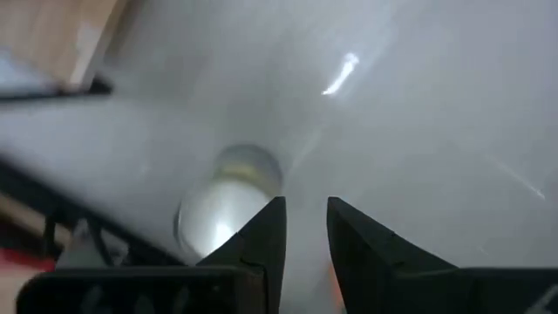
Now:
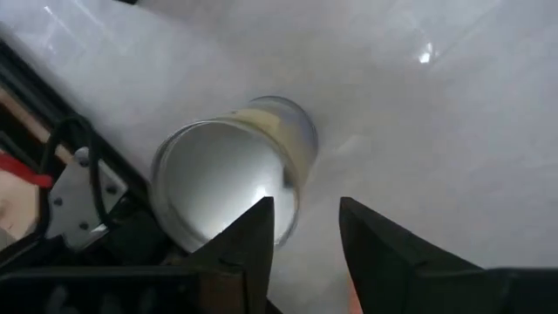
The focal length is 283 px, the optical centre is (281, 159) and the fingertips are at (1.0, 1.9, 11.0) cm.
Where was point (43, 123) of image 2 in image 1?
[37, 214]
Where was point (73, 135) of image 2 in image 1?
[69, 218]
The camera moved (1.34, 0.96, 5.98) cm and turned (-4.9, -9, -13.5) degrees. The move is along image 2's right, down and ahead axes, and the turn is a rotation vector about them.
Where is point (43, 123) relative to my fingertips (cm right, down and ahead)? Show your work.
Same point in image 1: (37, 214)
Lens distortion: small
With the camera's turn undone = (37, 214) rotated by (4.9, 9, 13.5) degrees = (104, 138)
Shift in x = 104 - 43 = 61 px
Pixels from centre = 104 - 281 = -177 px
Depth = (focal length * move right - pixels from centre * move ahead) / shift = (283 * 1.34 - (-177) * 5.98) / 61 = (379.22 - (-1058.46)) / 61 = 1437.68 / 61 = 23.6 cm
Right of the camera ≈ -20.1 cm
Down from the camera ≈ -3.1 cm
Offset = (right, down, depth) - fingertips = (-20.1, -3.1, 23.6) - (1.0, 1.9, 11.0) = (-21.1, -5.0, 12.6) cm
Is that point where the fingertips would close? no
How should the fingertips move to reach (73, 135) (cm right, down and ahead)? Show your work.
Same point in image 1: (69, 218)
Lens distortion: small
With the camera's turn undone = (69, 218) rotated by (4.9, 9, 13.5) degrees = (128, 148)
Shift in x = 128 - 73 = 55 px
Pixels from centre = 128 - 281 = -153 px
Depth = (focal length * move right - pixels from centre * move ahead) / shift = (283 * 1.34 - (-153) * 5.98) / 55 = (379.22 - (-914.94)) / 55 = 1294.16 / 55 = 23.5 cm
Right of the camera ≈ -17.5 cm
Down from the camera ≈ -2.0 cm
Offset = (right, down, depth) - fingertips = (-17.5, -2.0, 23.5) - (1.0, 1.9, 11.0) = (-18.5, -3.9, 12.5) cm
Is that point where the fingertips would close? no
